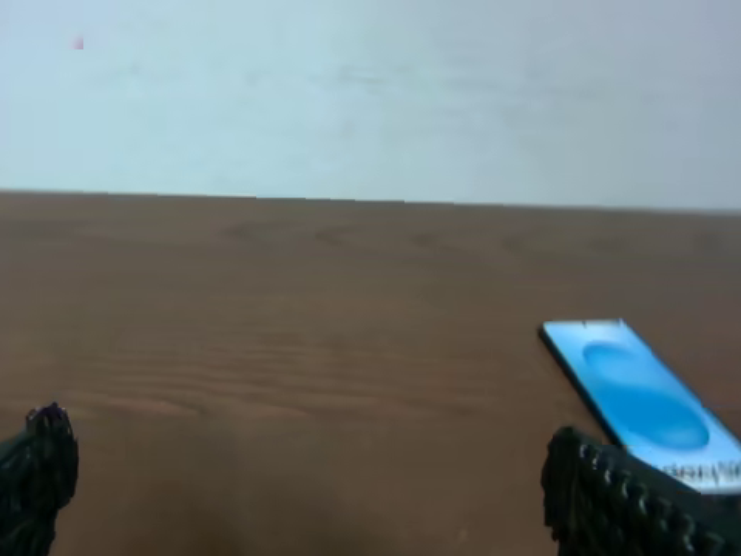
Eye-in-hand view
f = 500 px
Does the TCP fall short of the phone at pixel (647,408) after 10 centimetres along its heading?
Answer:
yes
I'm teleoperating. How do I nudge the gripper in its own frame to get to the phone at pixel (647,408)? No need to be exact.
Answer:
You'd move 0.21 metres to the right, 0.14 metres down and 0.18 metres forward.
